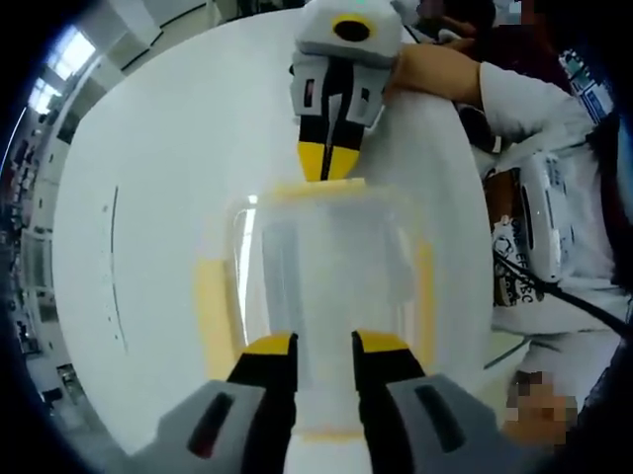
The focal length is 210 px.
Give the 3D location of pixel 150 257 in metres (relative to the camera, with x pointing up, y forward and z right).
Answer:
(-0.028, 0.213, -0.234)

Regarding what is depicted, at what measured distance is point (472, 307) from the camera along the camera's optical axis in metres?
0.198

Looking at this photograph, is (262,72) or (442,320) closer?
(442,320)

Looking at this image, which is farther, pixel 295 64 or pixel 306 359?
pixel 306 359

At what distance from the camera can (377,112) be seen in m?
0.142

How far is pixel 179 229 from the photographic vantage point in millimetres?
216

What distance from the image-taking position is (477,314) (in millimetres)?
197

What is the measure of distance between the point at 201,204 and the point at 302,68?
185 millimetres

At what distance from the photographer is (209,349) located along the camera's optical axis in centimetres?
20.0

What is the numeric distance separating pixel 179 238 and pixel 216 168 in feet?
0.321

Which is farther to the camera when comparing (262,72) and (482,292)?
(262,72)

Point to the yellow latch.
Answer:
[331,432]

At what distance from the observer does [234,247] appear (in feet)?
0.695

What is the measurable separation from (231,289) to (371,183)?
0.624 feet

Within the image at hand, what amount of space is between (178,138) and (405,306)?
37.4 cm

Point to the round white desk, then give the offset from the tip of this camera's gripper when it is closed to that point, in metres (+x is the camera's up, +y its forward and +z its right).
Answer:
[159,217], offset (0.076, 0.094, -0.216)

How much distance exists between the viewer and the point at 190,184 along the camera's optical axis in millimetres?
221

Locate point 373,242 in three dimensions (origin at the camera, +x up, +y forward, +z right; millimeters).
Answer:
(-6, 209, 52)

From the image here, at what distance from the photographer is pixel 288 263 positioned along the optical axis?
0.209m
